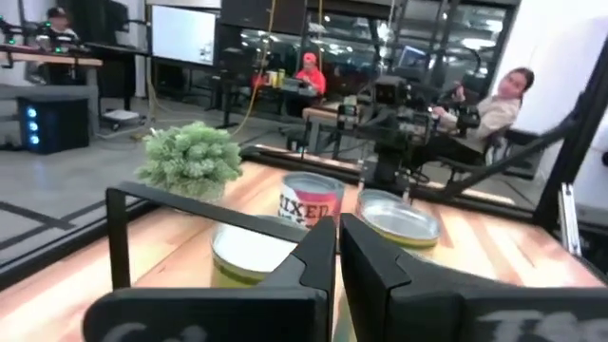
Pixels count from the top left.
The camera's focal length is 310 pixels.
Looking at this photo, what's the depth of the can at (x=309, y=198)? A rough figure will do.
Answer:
10 inches.
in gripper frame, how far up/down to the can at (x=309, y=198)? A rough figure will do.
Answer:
2 inches down.
